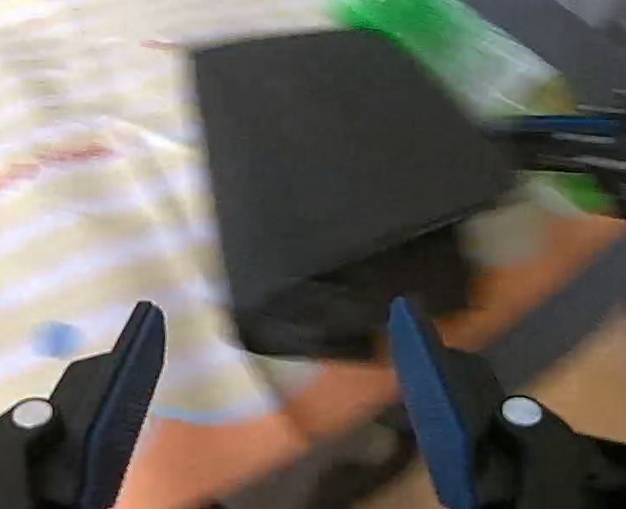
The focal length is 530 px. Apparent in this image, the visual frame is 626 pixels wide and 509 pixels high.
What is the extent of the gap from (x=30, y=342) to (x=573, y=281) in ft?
0.84

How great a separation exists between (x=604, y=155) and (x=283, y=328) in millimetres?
134

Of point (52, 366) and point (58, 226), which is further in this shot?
point (58, 226)

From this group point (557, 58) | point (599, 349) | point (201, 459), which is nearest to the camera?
point (201, 459)

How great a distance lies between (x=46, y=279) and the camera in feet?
0.63

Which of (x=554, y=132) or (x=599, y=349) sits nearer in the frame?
(x=554, y=132)

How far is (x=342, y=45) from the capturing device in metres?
0.25

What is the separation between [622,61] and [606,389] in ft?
0.98

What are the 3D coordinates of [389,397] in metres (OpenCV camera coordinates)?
(0.030, 0.056, 0.200)

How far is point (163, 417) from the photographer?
0.18 m

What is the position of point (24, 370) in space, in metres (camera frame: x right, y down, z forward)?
(-0.105, 0.046, 0.171)

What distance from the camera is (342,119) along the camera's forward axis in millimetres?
208

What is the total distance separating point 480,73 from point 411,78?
0.164 feet

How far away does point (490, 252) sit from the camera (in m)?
0.25

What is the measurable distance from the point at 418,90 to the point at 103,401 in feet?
0.63

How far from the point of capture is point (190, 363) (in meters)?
0.19

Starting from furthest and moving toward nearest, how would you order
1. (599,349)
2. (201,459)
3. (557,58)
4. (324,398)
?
(557,58), (599,349), (324,398), (201,459)

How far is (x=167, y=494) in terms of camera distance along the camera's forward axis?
163mm

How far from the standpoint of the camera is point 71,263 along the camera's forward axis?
0.20 m

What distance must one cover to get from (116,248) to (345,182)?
9.7cm

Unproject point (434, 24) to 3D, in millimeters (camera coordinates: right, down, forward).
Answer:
(71, -128, 272)

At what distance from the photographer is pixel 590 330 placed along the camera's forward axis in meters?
0.25
